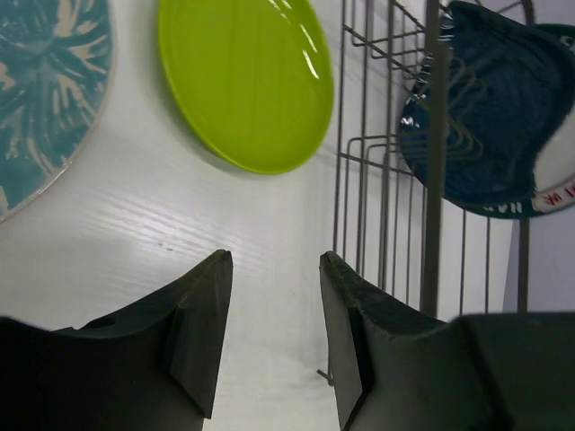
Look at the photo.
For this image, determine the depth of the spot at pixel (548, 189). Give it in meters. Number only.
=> 0.344
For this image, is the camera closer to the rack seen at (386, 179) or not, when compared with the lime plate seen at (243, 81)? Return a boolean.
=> False
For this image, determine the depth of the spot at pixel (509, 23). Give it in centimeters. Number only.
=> 31.7
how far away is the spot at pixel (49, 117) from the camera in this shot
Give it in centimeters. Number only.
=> 15.0
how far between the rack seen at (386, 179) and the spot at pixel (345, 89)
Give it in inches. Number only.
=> 4.2
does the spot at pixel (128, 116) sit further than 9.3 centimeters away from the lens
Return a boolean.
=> True
